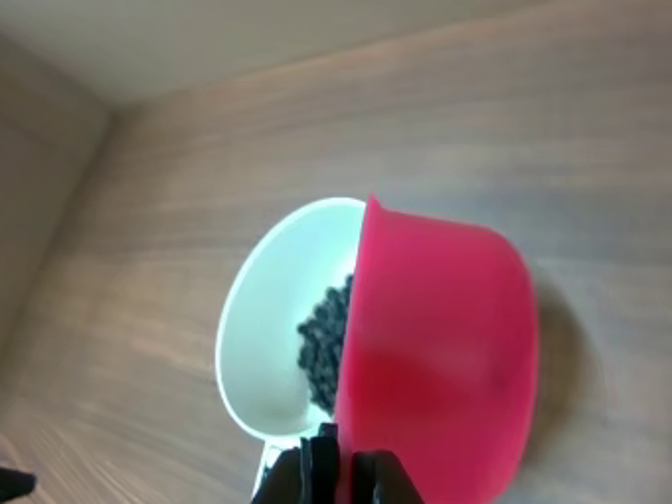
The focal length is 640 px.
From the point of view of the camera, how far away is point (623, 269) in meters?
0.400

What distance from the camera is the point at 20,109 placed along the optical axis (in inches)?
41.10

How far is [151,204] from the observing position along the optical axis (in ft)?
2.899

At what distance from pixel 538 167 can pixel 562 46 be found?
110 millimetres

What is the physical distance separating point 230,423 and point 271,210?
225 millimetres

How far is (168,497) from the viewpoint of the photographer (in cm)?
60.6

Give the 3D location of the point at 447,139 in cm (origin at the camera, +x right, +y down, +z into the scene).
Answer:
(9.6, -9.7, 55.0)

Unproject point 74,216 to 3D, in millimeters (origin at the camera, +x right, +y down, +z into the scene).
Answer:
(-431, -59, 1057)

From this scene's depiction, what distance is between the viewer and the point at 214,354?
2.129ft

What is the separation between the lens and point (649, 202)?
406 mm

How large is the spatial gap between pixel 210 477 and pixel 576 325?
13.90 inches

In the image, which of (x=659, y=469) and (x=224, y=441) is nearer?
(x=659, y=469)

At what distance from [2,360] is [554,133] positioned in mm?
913

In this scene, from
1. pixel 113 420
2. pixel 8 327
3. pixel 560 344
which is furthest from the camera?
pixel 8 327

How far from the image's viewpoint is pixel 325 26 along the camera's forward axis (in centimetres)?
69.2

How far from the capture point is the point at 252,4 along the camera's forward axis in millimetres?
697

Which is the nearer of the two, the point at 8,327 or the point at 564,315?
the point at 564,315

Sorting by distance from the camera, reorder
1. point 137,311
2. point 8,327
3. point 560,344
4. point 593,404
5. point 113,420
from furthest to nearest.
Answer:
point 8,327 > point 137,311 > point 113,420 > point 560,344 > point 593,404

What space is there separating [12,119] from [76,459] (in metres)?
0.585

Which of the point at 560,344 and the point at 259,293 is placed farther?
the point at 259,293

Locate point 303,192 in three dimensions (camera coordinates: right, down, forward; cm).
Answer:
(-3.3, -6.1, 66.0)

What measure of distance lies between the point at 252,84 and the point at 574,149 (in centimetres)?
48.4

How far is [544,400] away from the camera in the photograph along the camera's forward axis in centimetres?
40.1
